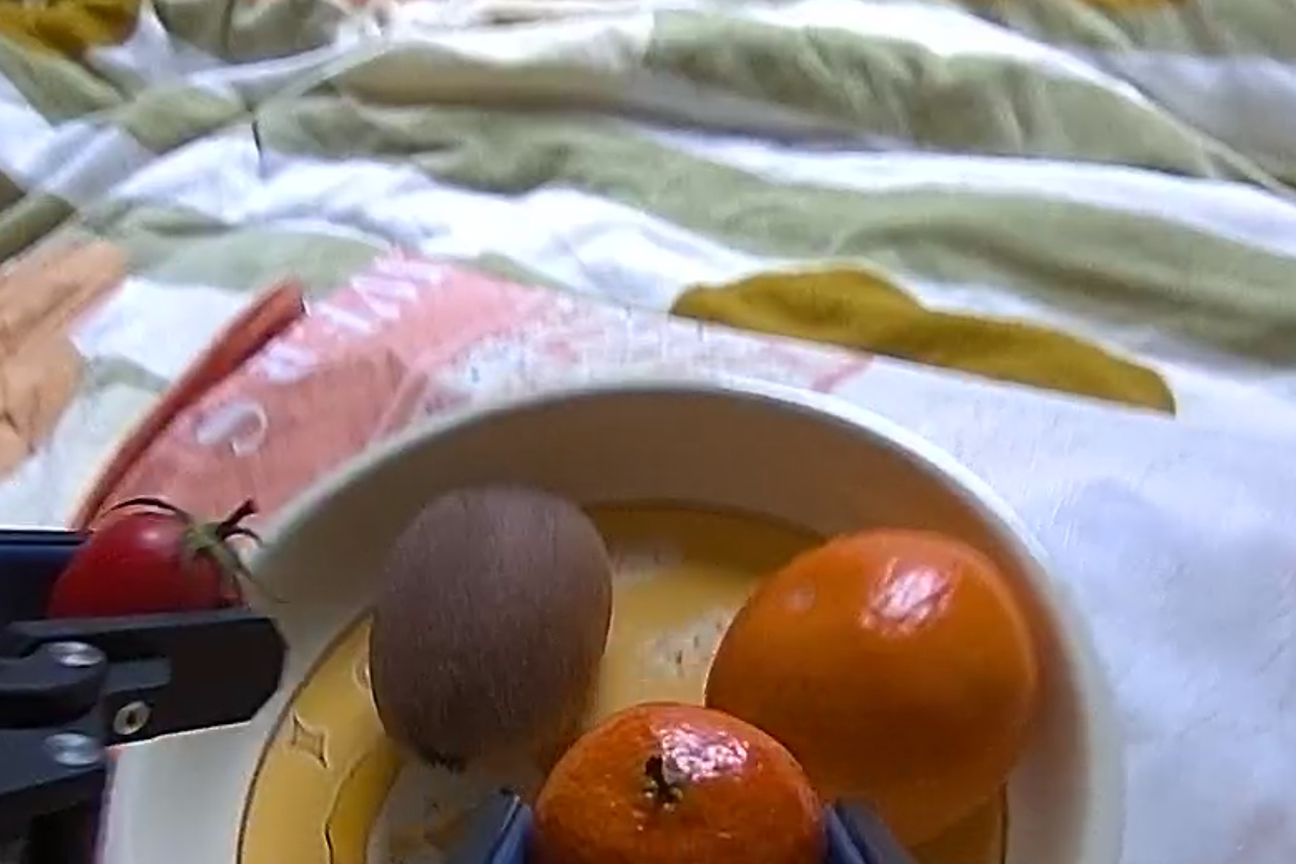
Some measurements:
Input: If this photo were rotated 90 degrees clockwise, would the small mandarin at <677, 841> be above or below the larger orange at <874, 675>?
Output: Above.
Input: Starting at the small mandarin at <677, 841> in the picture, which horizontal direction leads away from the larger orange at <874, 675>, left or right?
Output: Left.
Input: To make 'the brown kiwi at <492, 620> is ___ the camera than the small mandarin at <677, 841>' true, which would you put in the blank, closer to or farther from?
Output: Farther from.
